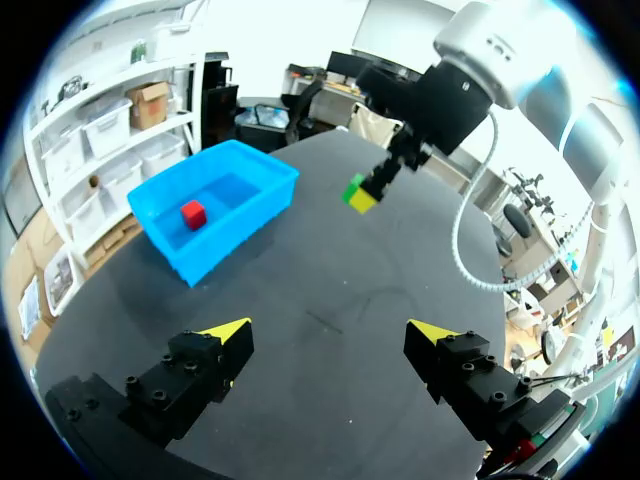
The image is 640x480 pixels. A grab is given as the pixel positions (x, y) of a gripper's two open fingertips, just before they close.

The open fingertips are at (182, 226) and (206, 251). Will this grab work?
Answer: No

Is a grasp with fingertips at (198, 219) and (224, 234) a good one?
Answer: No

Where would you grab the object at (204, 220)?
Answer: [[180, 232], [208, 210]]

